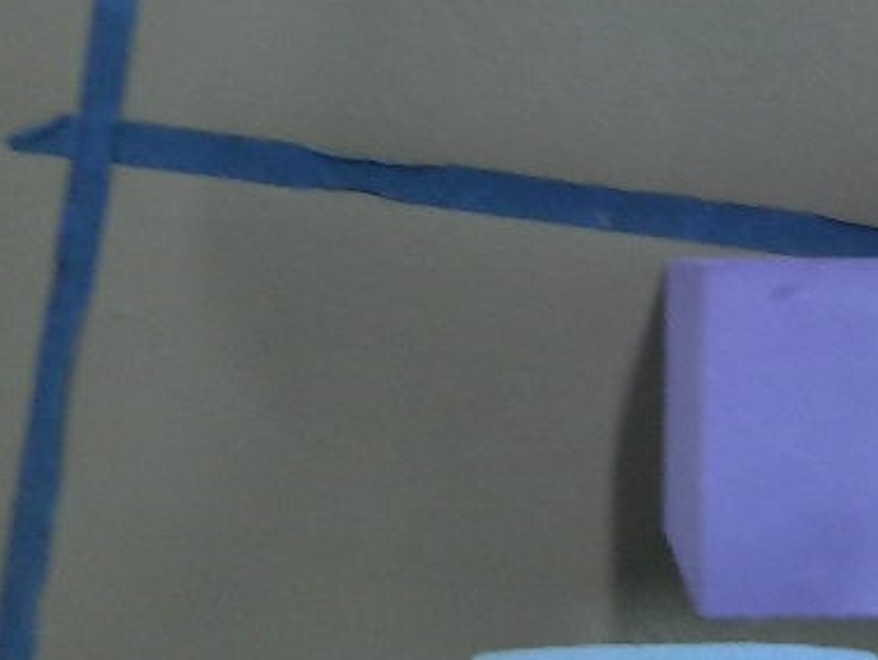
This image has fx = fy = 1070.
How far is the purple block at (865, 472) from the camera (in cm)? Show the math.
True size ≈ 5.8 cm
Endpoints: (865, 261), (865, 614)
Apparent size = 614 - 261 = 353 px
Depth = focal length · true size / apparent size = 1070 · 5.8 / 353 = 17.6 cm
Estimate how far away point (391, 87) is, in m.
0.23
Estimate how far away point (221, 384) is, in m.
0.23
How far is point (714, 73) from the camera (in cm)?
22.9
